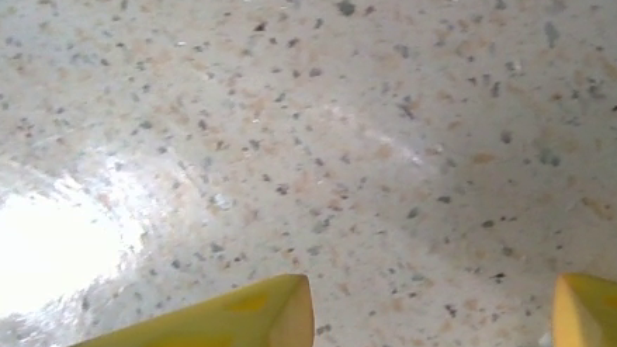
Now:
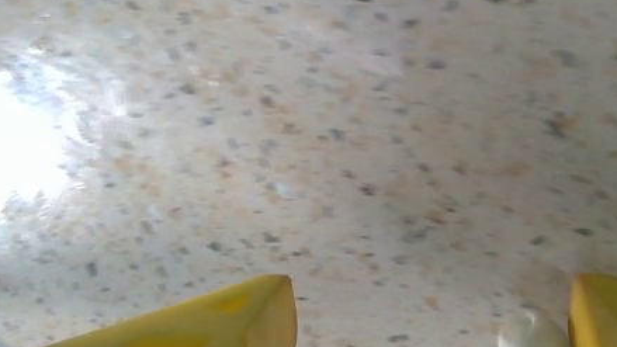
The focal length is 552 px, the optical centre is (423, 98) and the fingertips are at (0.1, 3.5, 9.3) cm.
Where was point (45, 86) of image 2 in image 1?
[47, 140]
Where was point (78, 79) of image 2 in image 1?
[70, 130]
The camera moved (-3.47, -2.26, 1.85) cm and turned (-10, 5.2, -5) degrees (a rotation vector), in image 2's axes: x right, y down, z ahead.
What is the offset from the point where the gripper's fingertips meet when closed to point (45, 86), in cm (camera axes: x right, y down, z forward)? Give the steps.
Match in image 1: (47, 140)
Lens distortion: small
With the camera's turn undone = (47, 140) rotated by (10, -5.2, 5) degrees = (-33, 5)
Parallax in y = 5 - 86 = -81 px
Pixels from centre = 5 - 98 = -93 px
Depth = (focal length * move down - pixels from centre * move ahead) / parallax = (552 * (-2.26) - (-93) * 1.85) / (-81) = (-1247.52 - (-172.05)) / (-81) = -1075.47 / (-81) = 13.3 cm
Right of the camera = (x - centre x) * depth / focal length = (45 - 423) * 13.3 / 552 = -9.1 cm
Down from the camera = (y - centre y) * depth / focal length = (86 - 98) * 13.3 / 552 = -0.3 cm
Offset = (right, down, depth) - fingertips = (-9.1, -0.3, 13.3) - (0.1, 3.5, 9.3) = (-9.2, -3.8, 4.0) cm
If I closed now, would that point be between the fingertips? no
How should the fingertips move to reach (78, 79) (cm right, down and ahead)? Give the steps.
Match in image 1: (70, 130)
Lens distortion: small
With the camera's turn undone = (70, 130) rotated by (10, -5.2, 5) degrees = (-7, -3)
Parallax in x = -7 - 78 = -85 px
Pixels from centre = -7 - 423 = -430 px
Depth = (focal length * move right - pixels from centre * move ahead) / parallax = (552 * (-3.47) - (-430) * 1.85) / (-85) = (-1915.44 - (-795.5)) / (-85) = -1119.94 / (-85) = 13.2 cm
Right of the camera: about -8.4 cm
Down from the camera: about -0.5 cm
Offset = (right, down, depth) - fingertips = (-8.4, -0.5, 13.2) - (0.1, 3.5, 9.3) = (-8.5, -4.0, 3.9) cm
If I closed now, would that point be between the fingertips? no
